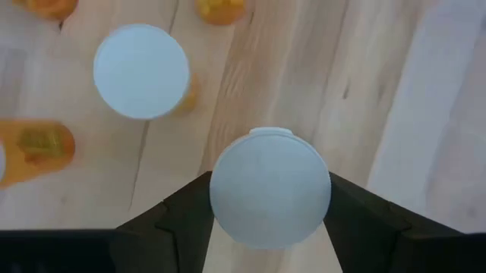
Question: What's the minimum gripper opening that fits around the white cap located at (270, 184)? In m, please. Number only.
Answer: 0.044

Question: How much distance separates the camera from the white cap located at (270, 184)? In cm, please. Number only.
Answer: 8.8

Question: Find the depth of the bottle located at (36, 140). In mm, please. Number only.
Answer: 154

